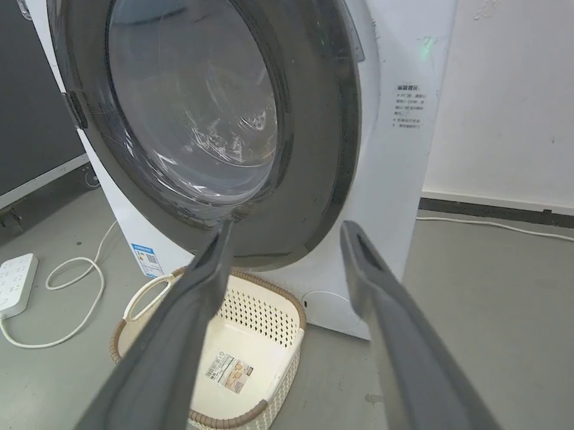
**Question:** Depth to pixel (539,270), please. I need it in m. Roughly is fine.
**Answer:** 0.72

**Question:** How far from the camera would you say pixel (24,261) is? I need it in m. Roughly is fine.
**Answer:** 0.87

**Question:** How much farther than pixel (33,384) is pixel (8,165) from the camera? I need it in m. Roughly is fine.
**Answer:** 0.39

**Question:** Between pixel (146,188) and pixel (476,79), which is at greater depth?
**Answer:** pixel (476,79)

